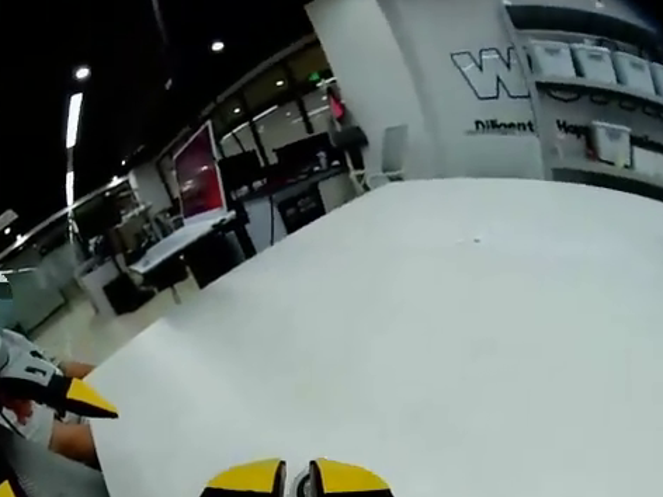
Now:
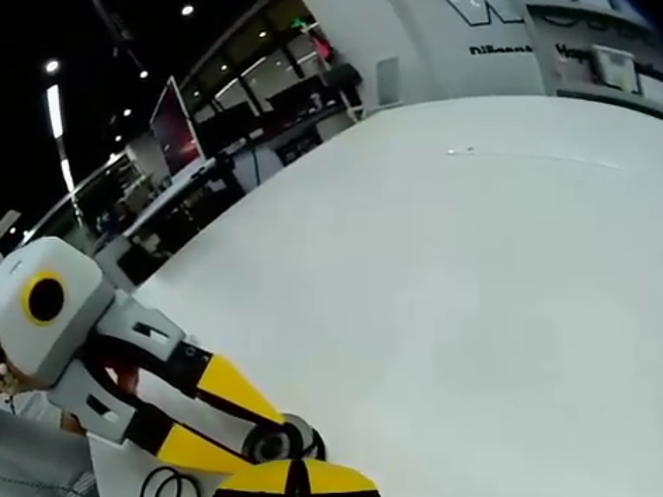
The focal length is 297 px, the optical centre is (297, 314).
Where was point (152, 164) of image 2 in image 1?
[152, 196]
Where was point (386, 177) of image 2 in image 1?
[401, 260]
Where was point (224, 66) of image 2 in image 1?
[237, 109]
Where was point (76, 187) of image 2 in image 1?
[75, 202]
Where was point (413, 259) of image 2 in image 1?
[430, 342]
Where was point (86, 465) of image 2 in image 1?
[101, 496]
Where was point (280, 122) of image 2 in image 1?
[284, 177]
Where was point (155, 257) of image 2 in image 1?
[140, 290]
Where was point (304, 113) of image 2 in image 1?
[308, 170]
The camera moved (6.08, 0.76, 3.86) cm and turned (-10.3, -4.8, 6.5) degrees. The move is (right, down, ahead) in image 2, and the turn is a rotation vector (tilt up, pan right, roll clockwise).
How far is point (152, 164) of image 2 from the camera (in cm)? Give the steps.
Same point in image 1: (152, 196)
Lens distortion: too large to triangulate
Estimated depth: about 420.4 cm
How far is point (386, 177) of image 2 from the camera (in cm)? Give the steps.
Same point in image 1: (401, 260)
Lens distortion: too large to triangulate
Estimated depth: about 36.5 cm
